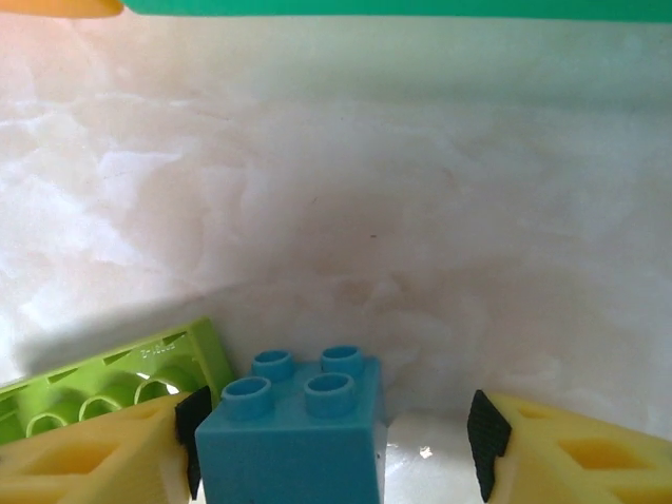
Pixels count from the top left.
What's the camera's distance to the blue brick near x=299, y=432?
2.8 inches

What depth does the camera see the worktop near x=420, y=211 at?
3.7 inches

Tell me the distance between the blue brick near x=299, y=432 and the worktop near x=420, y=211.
2.1 inches

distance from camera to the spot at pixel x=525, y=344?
3.7 inches

